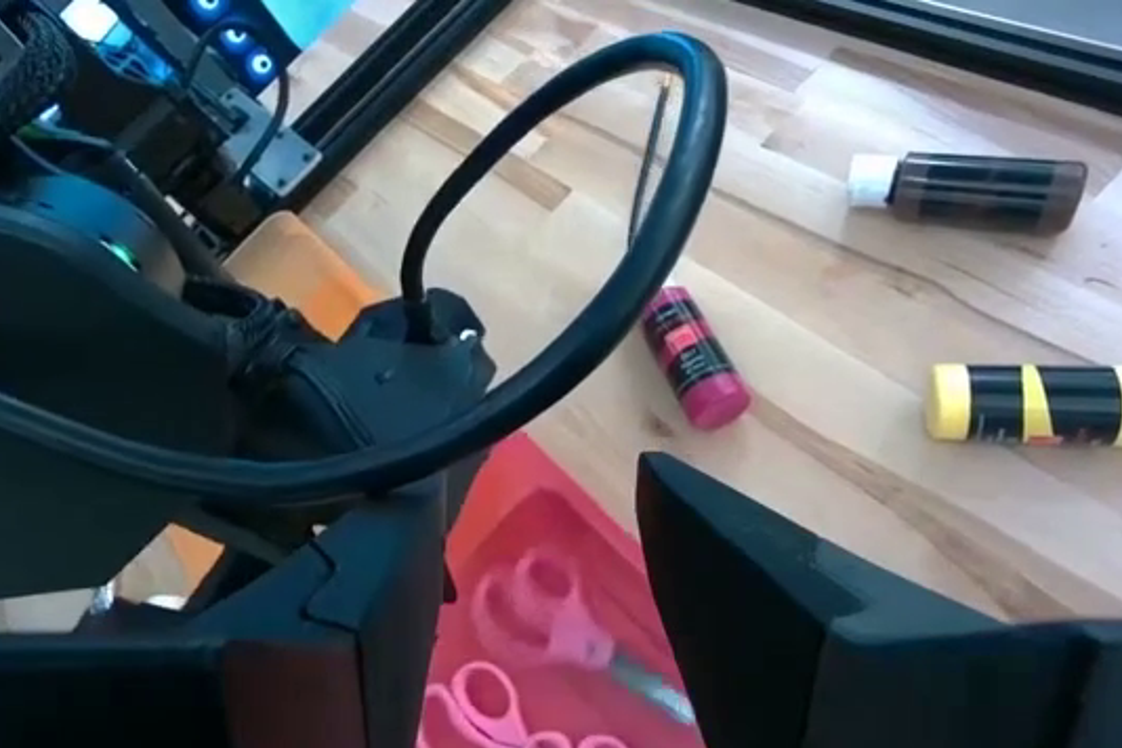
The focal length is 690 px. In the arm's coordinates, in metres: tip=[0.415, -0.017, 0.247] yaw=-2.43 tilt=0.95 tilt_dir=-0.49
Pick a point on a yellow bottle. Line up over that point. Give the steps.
Yellow bottle: at (1047, 404)
Going straight down, the gripper lands at: (557, 491)
Gap right in the image ≈ 0.129 m
Gap up in the image ≈ 0.088 m
Image right, in the arm's axes = (cos(yaw), sin(yaw)) = (cos(-2.43), sin(-2.43)) = (-0.757, -0.653)
Image up, in the arm's axes = (-sin(yaw), cos(yaw)) = (0.653, -0.757)
Move = gap right * image right + gap up * image up = 0.129 * (-0.757, -0.653) + 0.088 * (0.653, -0.757) = (-0.040, -0.151) m
Target = tip + move = (0.415, -0.017) + (-0.040, -0.151) = (0.375, -0.168) m
Length of the move = sqrt((-0.040)^2 + (-0.151)^2) = 0.156 m
Lined up to begin with (within 0.02 m)? 0.156 >= 0.02, so no
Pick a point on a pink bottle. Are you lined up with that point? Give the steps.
Pink bottle: at (694, 362)
Going straight down, the gripper lands at: (557, 491)
Gap right in the image ≈ -0.007 m (measured in the arm's xy plane; from this camera angle, the point appears right of the landing spot)
Gap up in the image ≈ 0.138 m
Image right, in the arm's axes = (cos(yaw), sin(yaw)) = (cos(-2.43), sin(-2.43)) = (-0.757, -0.653)
Image up, in the arm's axes = (-sin(yaw), cos(yaw)) = (0.653, -0.757)
Move = gap right * image right + gap up * image up = -0.007 * (-0.757, -0.653) + 0.138 * (0.653, -0.757) = (0.095, -0.100) m
Target = tip + move = (0.415, -0.017) + (0.095, -0.100) = (0.510, -0.117) m
Length of the move = sqrt(0.095^2 + (-0.100)^2) = 0.138 m
Lined up (within 0.02 m)? 0.138 >= 0.02, so no
